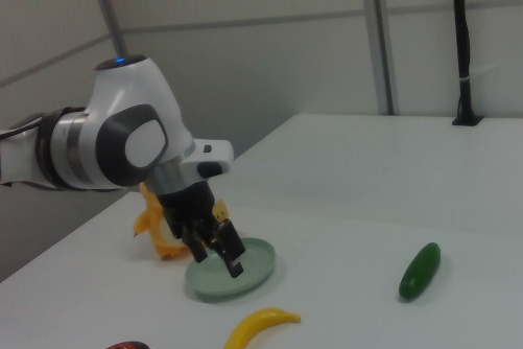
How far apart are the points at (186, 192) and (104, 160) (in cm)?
16.3
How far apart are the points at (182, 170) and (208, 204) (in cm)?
7.5
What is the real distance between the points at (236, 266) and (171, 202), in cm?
14.1
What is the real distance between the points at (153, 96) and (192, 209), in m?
0.170
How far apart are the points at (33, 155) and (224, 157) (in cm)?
23.6
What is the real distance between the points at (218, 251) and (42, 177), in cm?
26.2
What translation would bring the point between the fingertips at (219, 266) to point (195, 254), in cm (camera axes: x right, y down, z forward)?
-4.1, -2.0, 1.4
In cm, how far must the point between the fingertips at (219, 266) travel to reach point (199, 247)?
5.0
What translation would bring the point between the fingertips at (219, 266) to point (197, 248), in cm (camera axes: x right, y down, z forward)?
-3.8, -3.0, 1.4
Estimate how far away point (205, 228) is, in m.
0.923
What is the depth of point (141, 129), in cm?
76.2
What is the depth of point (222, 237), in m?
0.907
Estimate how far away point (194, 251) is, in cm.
101.8
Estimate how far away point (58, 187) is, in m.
0.802
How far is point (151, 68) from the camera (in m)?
0.800
